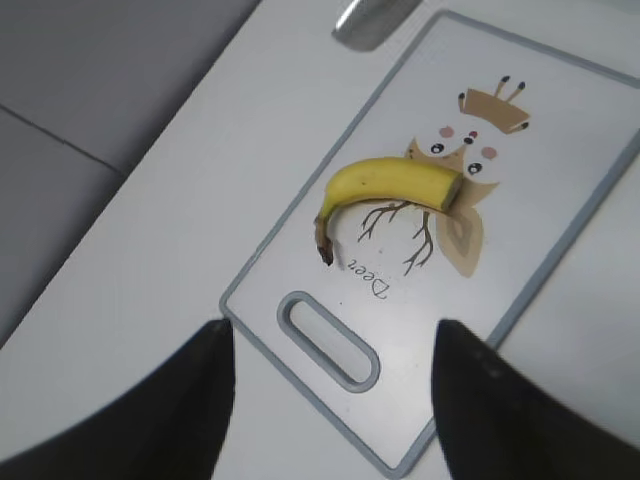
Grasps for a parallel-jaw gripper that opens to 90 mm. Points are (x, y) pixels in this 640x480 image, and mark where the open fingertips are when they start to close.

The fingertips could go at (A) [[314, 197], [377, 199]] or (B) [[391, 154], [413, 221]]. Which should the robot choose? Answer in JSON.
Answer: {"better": "B", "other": "finger_hits_object"}

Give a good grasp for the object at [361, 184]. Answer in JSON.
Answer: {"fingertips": [[378, 222], [399, 147]]}

